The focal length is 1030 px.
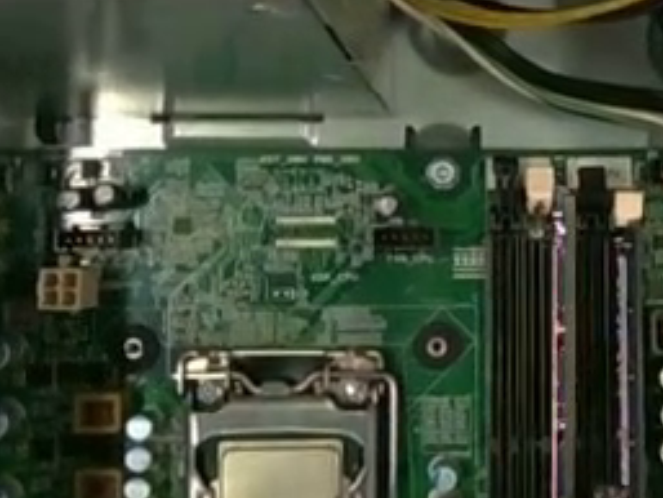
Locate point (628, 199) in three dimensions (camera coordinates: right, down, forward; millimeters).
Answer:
(70, -11, 237)

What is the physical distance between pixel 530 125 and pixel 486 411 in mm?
74

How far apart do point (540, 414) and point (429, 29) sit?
4.05 inches

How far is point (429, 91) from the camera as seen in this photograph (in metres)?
0.27

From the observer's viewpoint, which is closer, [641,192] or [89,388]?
[641,192]

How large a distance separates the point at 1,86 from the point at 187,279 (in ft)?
0.23

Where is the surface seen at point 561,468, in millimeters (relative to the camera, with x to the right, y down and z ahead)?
(56, 53, 249)

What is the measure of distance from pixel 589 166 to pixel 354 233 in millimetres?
61

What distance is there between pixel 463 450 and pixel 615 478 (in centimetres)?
3.8

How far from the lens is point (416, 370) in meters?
0.26

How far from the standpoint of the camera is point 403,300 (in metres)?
0.26

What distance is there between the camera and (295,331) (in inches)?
10.38

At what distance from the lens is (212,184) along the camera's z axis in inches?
10.46

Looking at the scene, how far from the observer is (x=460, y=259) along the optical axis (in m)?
0.26

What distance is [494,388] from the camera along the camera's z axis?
0.25 meters

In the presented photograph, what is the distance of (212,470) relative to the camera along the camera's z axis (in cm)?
26.2

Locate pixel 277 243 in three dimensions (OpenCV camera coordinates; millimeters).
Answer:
(-13, -2, 264)

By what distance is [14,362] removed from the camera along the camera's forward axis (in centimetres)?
27.2

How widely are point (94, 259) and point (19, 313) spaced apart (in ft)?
0.07

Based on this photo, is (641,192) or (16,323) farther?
(16,323)
